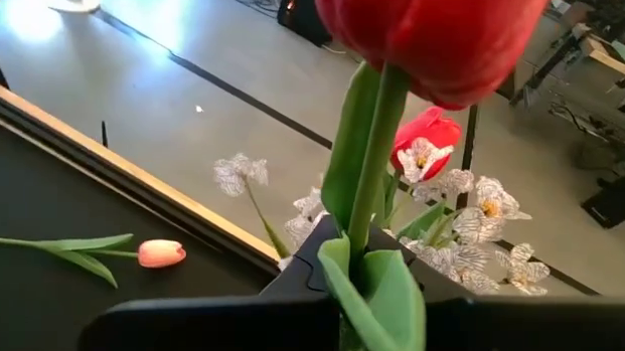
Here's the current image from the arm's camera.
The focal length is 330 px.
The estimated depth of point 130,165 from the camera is 0.47 m.
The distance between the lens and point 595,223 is 2.32 m.
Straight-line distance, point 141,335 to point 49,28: 2.51 m.
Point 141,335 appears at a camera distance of 0.04 m.
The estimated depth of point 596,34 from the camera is 2.46 m.
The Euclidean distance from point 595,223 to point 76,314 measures 3.06 m.
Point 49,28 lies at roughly 1.89 m from the camera.
